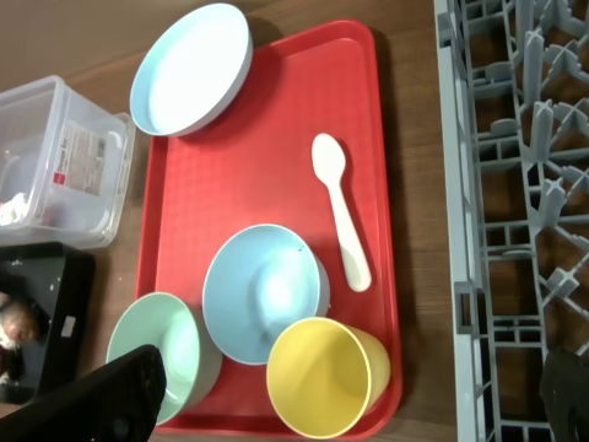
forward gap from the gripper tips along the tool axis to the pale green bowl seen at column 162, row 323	10 in
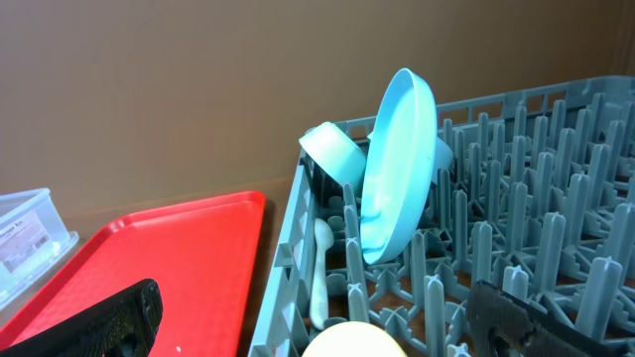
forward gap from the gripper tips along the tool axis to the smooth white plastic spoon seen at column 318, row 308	5 in
